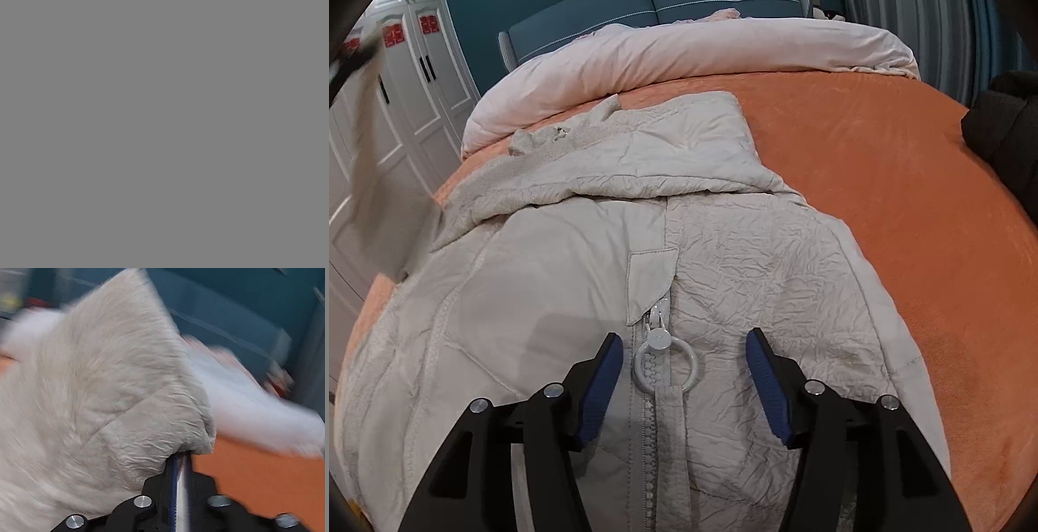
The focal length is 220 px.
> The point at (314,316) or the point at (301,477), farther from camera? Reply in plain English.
Probably the point at (314,316).
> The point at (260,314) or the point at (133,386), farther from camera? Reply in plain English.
Probably the point at (260,314).
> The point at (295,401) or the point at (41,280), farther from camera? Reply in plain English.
Probably the point at (295,401).
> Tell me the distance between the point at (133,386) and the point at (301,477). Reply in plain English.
I'd say 0.93 metres.
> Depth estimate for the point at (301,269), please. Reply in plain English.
About 1.45 metres from the camera.
